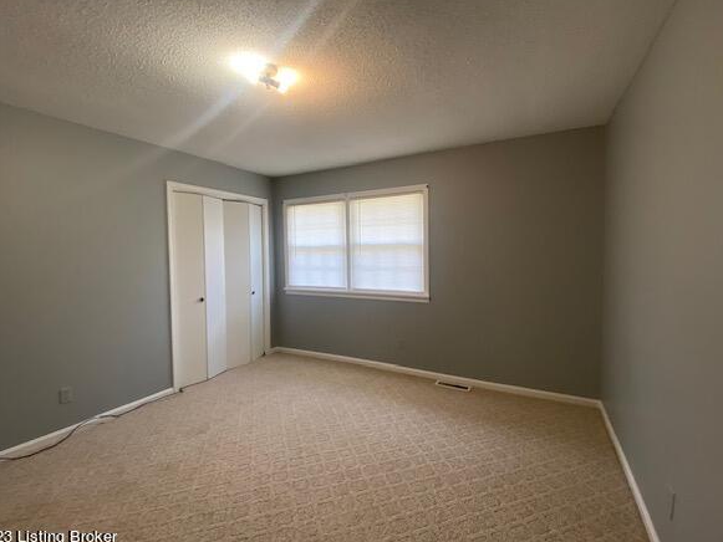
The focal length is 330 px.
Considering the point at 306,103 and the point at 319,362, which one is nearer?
the point at 306,103

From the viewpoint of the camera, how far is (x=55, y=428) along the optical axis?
2.57 meters

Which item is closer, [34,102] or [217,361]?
[34,102]

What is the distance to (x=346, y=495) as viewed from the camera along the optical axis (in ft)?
6.51

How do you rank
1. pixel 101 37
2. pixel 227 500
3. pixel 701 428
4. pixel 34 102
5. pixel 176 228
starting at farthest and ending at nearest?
pixel 176 228 → pixel 34 102 → pixel 227 500 → pixel 101 37 → pixel 701 428

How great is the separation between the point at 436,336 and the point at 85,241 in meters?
3.49

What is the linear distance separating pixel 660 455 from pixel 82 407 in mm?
3951

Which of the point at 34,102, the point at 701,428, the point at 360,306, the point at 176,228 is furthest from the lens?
the point at 360,306

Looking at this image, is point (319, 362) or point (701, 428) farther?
point (319, 362)

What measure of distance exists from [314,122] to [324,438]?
260 centimetres

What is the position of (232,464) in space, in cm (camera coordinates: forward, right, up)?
(227, -90, -133)

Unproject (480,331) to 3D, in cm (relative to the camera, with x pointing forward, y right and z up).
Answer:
(351, 126, -63)

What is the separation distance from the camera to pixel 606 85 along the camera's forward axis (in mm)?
2194

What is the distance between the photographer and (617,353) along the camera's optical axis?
2.44 m

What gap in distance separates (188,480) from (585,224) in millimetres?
3716

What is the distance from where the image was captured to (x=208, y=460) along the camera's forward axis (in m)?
2.31

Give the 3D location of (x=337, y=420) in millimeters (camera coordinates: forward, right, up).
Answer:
(2869, -211, -1297)

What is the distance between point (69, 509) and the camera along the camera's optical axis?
6.14 ft

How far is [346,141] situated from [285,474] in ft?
9.45

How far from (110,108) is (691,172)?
352cm

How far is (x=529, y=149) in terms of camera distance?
3.18 meters

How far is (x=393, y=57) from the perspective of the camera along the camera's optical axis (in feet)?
6.10

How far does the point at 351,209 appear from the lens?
13.8 ft
